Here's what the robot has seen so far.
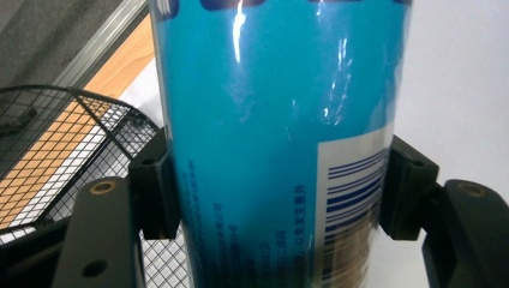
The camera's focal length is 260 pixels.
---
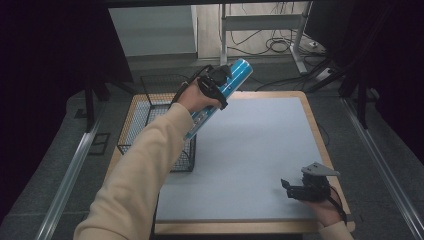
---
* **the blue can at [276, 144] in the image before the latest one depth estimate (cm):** 6
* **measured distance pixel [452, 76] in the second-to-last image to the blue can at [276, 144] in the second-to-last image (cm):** 29
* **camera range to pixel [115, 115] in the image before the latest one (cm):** 30
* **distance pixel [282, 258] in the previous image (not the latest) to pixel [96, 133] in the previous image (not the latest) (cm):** 31
